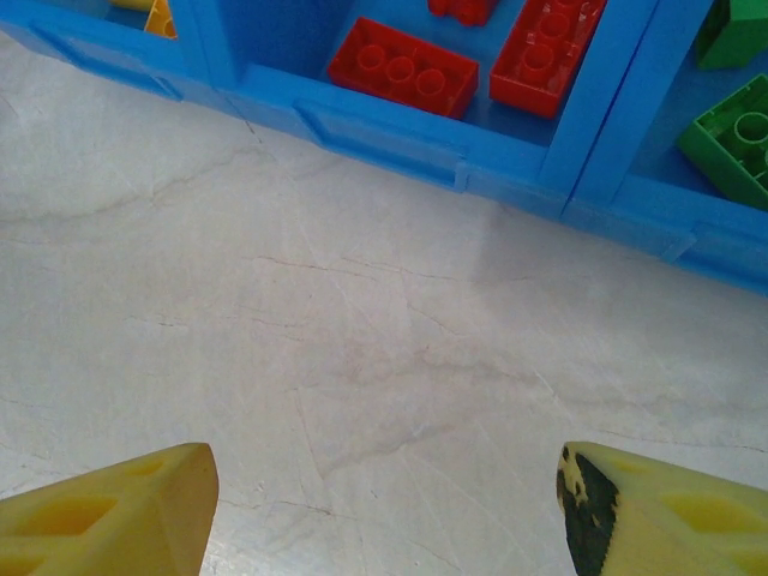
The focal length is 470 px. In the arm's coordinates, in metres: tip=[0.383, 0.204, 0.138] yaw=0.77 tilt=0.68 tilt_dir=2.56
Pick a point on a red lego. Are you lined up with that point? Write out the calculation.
Red lego: at (382, 63)
Going straight down, the gripper lands at: (433, 423)
Error right in the image: about -0.015 m
Error up in the image: about 0.162 m
Image right, in the arm's axes = (cos(yaw), sin(yaw)) = (cos(0.77), sin(0.77)) = (0.718, 0.696)
Image up, in the arm's axes = (-sin(yaw), cos(yaw)) = (-0.696, 0.718)
Move = error right * image right + error up * image up = -0.015 * (0.718, 0.696) + 0.162 * (-0.696, 0.718) = (-0.124, 0.106) m
New position = tip + move = (0.383, 0.204) + (-0.124, 0.106) = (0.259, 0.310) m
Length of the move = sqrt((-0.124)^2 + 0.106^2) = 0.163 m
Lined up (within 0.02 m)? 0.163 >= 0.02, so no
